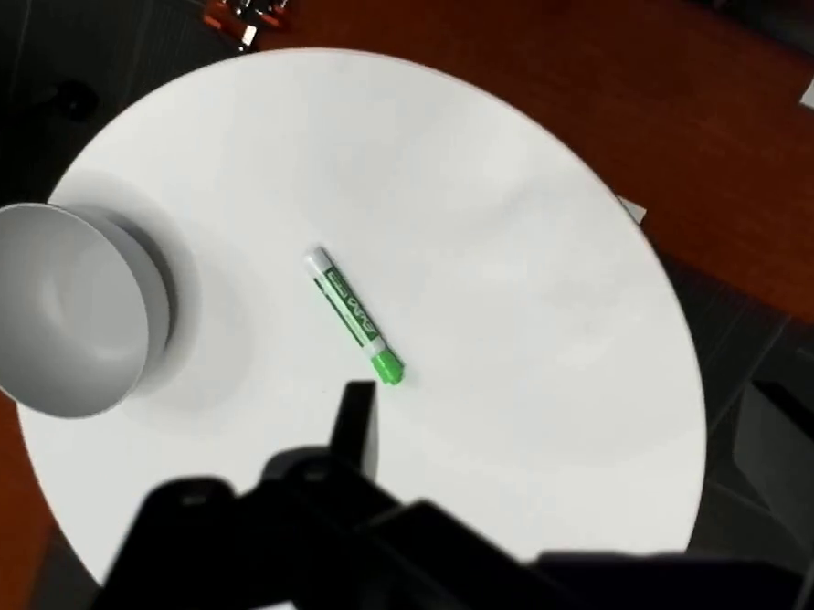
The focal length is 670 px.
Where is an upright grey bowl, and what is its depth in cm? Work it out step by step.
Position in the image: (55, 311)
Opposite edges: (35, 410), (83, 213)
Span in pixels = sqrt((83 - 35)^2 + (410 - 213)^2) = 203 px
Physical span ≈ 17.0 cm
Depth = focal length * physical span / span in pixels = 670 * 17.0 / 203 = 56.1 cm
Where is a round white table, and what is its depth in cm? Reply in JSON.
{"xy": [498, 229], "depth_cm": 48.1}
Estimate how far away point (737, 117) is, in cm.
113.9
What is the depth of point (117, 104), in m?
1.42
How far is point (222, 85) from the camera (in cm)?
49.6
